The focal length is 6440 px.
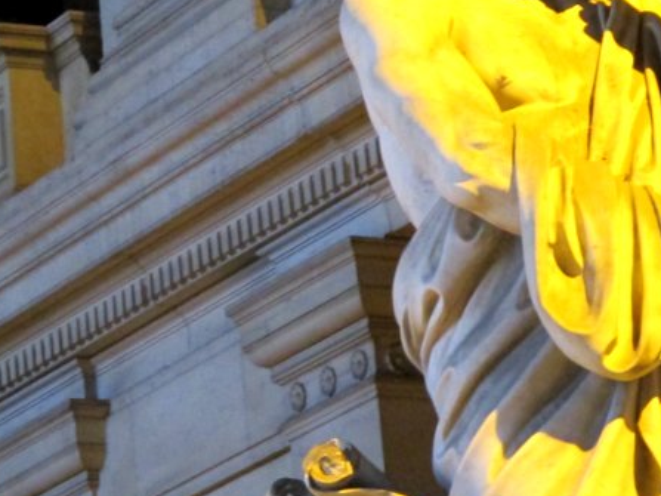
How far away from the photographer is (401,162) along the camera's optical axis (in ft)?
37.8

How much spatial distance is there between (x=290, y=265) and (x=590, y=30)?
12.6 metres

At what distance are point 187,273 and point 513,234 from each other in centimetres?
1476

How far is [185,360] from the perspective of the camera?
26162 mm

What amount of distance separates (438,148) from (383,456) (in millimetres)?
11411

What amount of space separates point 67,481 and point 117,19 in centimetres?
215

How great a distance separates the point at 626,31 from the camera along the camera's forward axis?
11808mm

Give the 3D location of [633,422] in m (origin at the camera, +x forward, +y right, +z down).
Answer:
(10.90, 0.51, 0.29)

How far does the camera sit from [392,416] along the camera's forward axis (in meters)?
22.8

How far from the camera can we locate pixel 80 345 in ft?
89.9

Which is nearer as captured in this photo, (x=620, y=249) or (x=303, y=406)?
(x=620, y=249)

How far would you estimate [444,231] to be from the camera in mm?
11357

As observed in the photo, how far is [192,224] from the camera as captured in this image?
2574 centimetres

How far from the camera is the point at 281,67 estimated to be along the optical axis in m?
24.2

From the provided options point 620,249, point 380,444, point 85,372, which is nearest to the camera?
point 620,249

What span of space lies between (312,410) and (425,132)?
41.0 ft

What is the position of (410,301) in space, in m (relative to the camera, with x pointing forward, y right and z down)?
(11.48, 0.14, 0.09)

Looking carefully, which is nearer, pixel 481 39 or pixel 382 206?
pixel 481 39

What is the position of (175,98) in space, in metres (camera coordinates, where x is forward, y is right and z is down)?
(25.96, -0.63, -0.60)

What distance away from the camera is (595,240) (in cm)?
1092

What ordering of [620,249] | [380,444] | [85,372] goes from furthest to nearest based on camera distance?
[85,372], [380,444], [620,249]

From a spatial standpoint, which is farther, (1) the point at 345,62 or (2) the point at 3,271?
(2) the point at 3,271

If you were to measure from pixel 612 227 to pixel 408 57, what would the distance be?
27.2 inches
